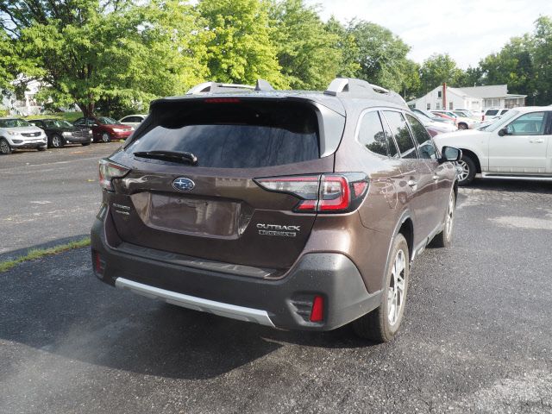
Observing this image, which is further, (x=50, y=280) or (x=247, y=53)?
(x=247, y=53)

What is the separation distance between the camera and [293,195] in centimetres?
261

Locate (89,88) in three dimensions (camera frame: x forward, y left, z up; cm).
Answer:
(3027, 1161, 737)

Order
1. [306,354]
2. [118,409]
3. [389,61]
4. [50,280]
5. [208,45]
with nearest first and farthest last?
1. [118,409]
2. [306,354]
3. [50,280]
4. [208,45]
5. [389,61]

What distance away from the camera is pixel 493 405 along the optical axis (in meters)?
2.64

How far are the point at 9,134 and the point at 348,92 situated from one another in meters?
23.7

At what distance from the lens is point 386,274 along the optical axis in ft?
10.0

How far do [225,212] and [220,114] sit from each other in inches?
25.7

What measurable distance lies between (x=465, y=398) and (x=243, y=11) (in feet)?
141

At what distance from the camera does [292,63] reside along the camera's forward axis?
180 ft

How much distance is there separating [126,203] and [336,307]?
1503 millimetres

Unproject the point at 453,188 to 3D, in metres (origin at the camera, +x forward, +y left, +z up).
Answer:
(5.98, -2.18, 0.23)

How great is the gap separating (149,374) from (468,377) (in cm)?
194

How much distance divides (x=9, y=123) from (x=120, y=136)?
6.79 metres

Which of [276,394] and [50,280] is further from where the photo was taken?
[50,280]

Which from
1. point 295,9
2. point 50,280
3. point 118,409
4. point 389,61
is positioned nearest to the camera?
point 118,409

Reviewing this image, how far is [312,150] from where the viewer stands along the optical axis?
2.71m

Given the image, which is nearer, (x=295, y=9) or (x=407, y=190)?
(x=407, y=190)

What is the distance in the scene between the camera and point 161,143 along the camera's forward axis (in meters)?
3.13

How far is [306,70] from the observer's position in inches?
2183

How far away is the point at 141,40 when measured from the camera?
3003 cm

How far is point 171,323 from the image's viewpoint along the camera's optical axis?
3715 mm

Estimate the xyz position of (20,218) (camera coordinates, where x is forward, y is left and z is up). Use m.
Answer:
(7.65, 4.02, -0.18)
